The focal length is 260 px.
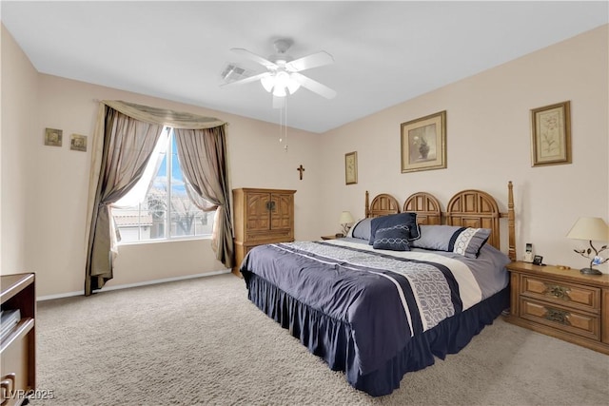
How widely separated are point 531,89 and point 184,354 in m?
4.11

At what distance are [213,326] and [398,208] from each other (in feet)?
9.65

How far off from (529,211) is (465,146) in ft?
3.29

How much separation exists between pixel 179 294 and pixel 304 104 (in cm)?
325

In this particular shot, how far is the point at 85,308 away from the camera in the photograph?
2.92 metres

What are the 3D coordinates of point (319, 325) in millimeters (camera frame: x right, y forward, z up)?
(114, 2025, -950)

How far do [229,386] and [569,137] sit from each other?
3564mm

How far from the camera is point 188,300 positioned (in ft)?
10.4

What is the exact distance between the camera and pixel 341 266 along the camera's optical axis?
217 centimetres

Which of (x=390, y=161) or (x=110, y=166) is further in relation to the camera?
(x=390, y=161)

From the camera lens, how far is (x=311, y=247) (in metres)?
3.06

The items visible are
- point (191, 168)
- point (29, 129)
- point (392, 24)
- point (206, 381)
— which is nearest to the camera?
point (206, 381)

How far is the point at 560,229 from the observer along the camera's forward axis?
8.20ft

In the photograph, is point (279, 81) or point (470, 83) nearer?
point (279, 81)

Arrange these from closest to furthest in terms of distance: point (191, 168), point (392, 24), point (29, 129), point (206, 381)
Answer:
point (206, 381), point (392, 24), point (29, 129), point (191, 168)

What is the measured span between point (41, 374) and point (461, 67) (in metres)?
4.65

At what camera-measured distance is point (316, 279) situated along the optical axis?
204 cm

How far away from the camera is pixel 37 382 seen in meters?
1.72

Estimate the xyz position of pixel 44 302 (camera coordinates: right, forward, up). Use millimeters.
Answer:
(-3049, 3064, -1170)

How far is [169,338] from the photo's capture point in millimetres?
2291

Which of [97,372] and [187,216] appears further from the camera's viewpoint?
[187,216]

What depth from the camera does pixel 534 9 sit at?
210cm

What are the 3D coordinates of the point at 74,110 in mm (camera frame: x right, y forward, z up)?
(-2912, 3314, 1169)
